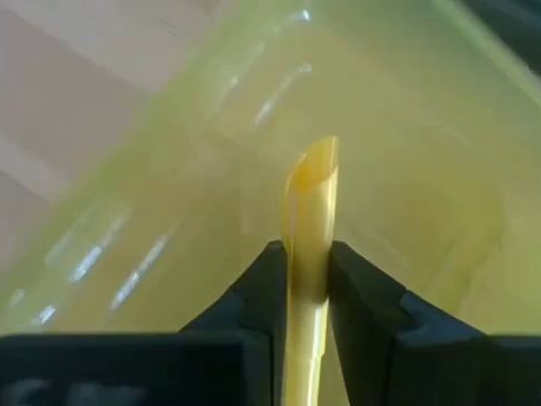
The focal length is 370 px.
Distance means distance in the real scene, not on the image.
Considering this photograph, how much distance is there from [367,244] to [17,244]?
129 millimetres

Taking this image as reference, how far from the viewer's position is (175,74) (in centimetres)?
14.7

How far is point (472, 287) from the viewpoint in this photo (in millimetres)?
123

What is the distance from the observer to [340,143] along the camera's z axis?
0.459ft

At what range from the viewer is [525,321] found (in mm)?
119

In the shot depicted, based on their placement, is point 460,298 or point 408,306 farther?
point 460,298

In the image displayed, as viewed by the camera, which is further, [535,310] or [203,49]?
[203,49]

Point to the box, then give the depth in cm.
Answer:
[445, 169], 13.6 cm

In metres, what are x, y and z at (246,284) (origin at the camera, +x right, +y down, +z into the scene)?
(-0.005, 0.017, 0.076)

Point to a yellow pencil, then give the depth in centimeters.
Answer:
(309, 214), 9.4 centimeters

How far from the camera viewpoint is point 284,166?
13.8 centimetres

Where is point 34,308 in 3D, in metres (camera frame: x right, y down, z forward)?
(-0.084, 0.038, 0.130)

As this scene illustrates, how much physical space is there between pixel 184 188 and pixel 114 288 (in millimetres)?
43

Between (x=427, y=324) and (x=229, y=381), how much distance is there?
1.59 inches

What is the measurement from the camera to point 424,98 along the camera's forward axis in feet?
0.465

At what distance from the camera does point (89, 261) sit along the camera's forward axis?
0.133 m

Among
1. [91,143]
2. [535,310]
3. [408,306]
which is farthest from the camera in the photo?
[91,143]

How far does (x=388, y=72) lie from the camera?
14.5 cm

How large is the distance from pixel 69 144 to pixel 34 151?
0.045 feet
